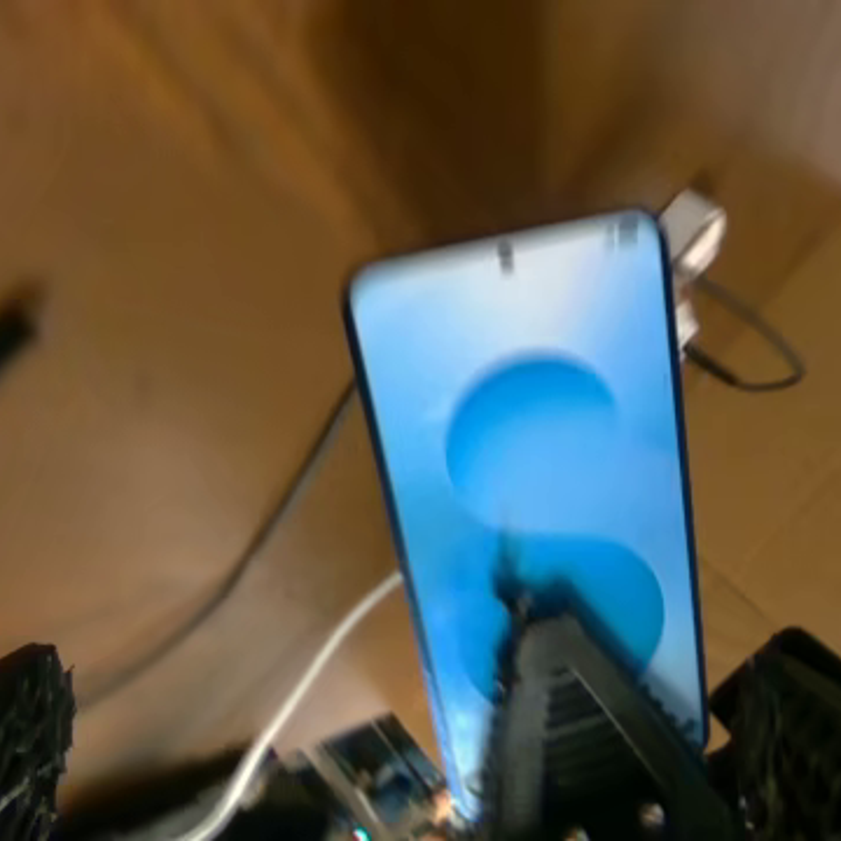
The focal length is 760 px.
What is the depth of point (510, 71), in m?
0.28
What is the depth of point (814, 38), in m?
0.45
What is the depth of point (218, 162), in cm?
21.6
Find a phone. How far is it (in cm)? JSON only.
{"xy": [510, 328], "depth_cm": 16.8}
